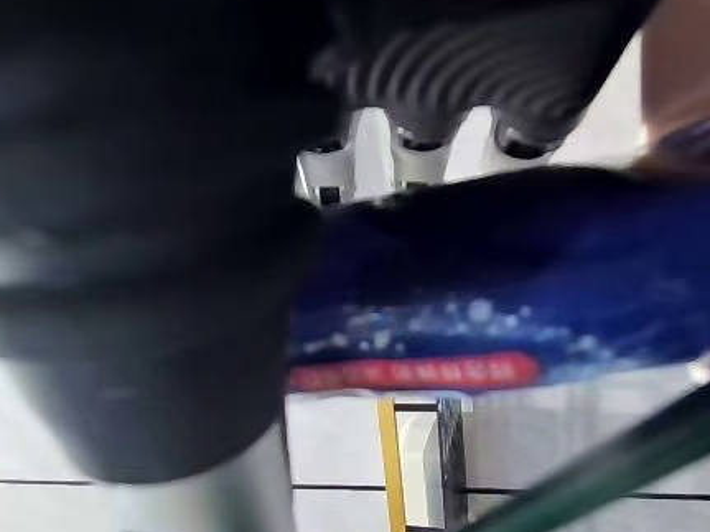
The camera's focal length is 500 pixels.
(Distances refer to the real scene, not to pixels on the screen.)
Estimate the distance that separates the spot at pixel (214, 198) and the spot at pixel (493, 524). -> 70 mm
how far between the spot at pixel (98, 188) and the spot at pixel (216, 280) -> 14 mm
Give me the range from the camera to the spot at pixel (554, 279). -> 86 mm
